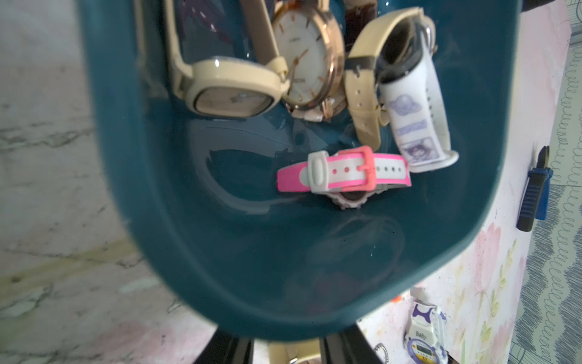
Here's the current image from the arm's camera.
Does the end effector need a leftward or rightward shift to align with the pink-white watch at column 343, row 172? right
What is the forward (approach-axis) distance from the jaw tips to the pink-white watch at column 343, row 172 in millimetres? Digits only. 20
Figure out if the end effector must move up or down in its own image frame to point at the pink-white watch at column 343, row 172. up
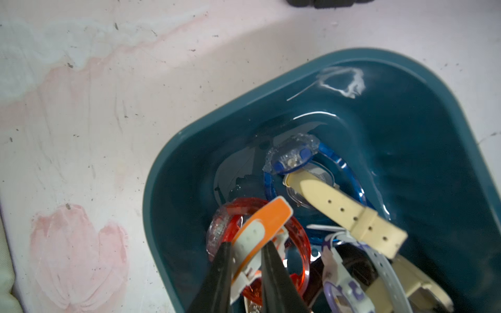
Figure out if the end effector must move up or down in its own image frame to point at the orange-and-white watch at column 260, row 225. up
